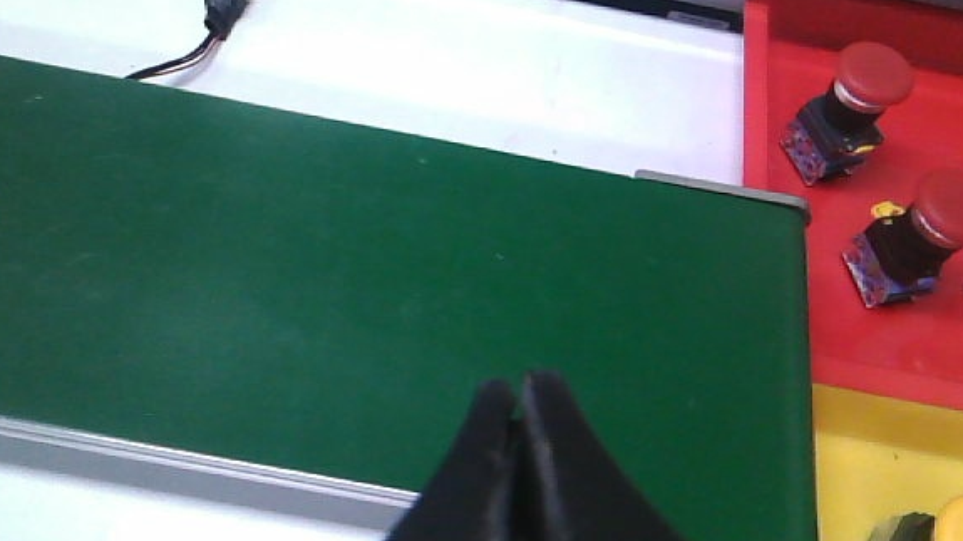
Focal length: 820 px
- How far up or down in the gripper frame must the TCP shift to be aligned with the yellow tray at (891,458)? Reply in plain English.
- 16.2 cm down in the wrist view.
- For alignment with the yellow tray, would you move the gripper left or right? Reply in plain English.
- Easy: right.
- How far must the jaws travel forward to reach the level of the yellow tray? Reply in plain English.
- Looks like 21.6 cm.
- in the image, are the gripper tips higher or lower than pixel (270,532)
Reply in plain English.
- In the image, the gripper tips appear higher than pixel (270,532).
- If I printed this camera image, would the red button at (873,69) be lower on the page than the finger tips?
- No.
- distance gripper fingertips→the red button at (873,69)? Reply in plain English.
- approx 34.0 cm
